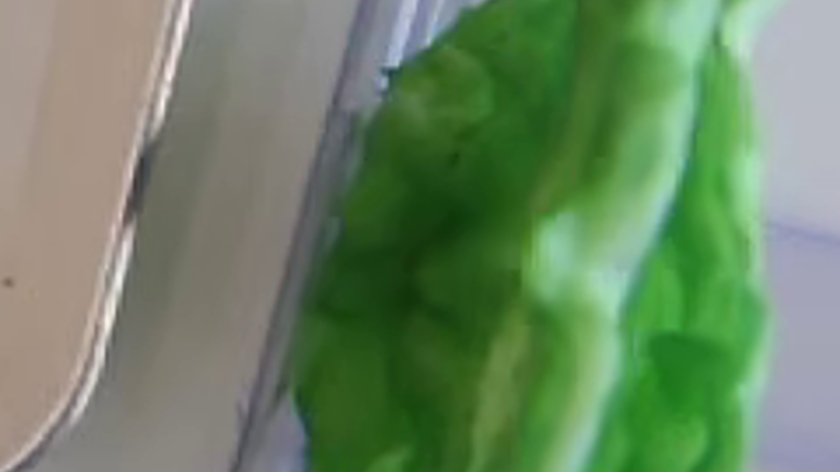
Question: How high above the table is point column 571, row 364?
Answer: 11.1 centimeters

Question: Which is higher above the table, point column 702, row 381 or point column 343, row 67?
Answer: point column 702, row 381

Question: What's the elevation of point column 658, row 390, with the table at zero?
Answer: 9.9 centimeters

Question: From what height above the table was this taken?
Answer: 22.9 centimeters

